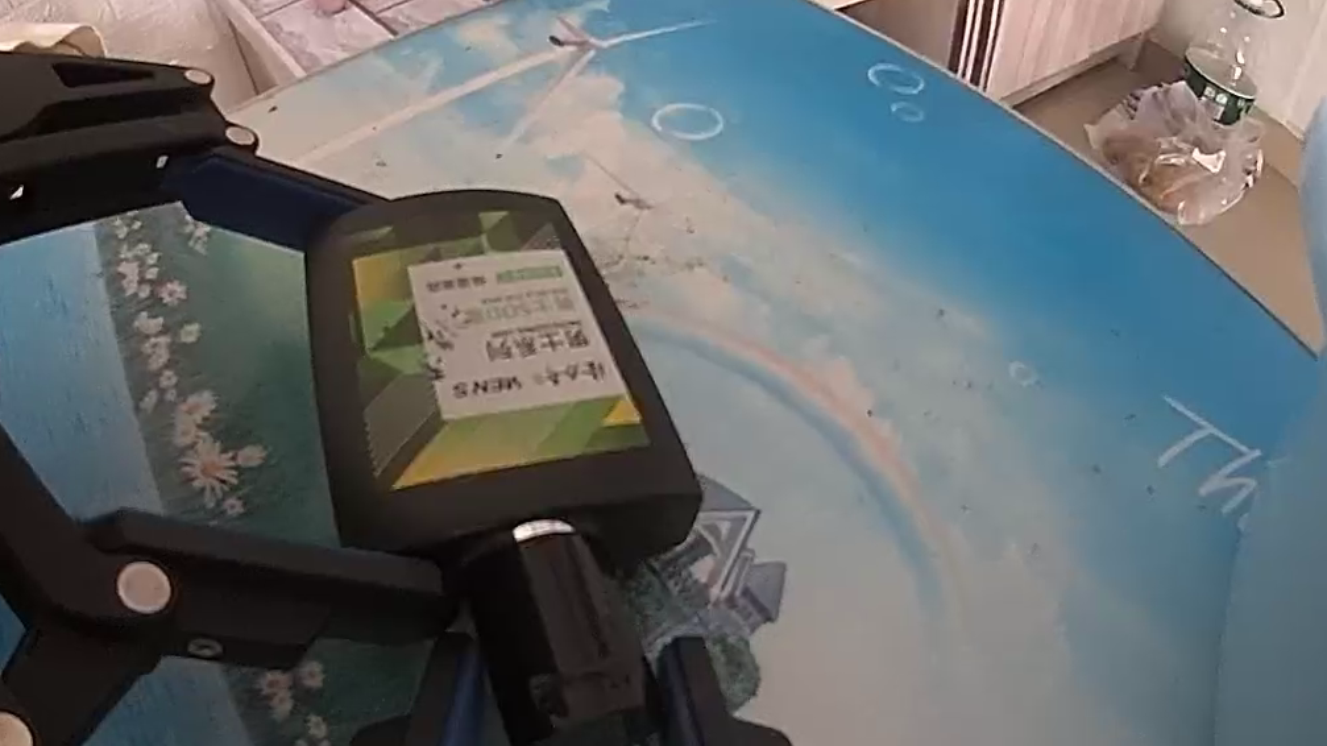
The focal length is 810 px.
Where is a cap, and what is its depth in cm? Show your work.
Position in the image: (563, 658)
Endpoints: (487, 666), (631, 618)
Span in pixels = sqrt((631 - 487)^2 + (666 - 618)^2) = 152 px
Actual span ≈ 2.2 cm
Depth = focal length * actual span / span in pixels = 810 * 2.2 / 152 = 11.7 cm
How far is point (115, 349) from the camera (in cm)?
19.7
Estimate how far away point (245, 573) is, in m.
0.101
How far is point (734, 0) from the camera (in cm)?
28.3
